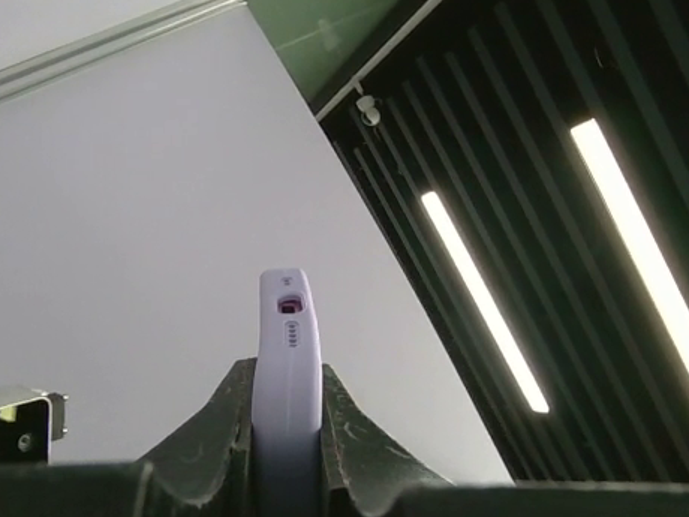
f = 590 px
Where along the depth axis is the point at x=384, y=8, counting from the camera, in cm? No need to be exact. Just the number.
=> 228
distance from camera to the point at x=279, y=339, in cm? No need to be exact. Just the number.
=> 12
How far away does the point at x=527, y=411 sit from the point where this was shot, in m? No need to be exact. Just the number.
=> 2.93
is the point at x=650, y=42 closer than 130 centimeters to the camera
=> Nope.
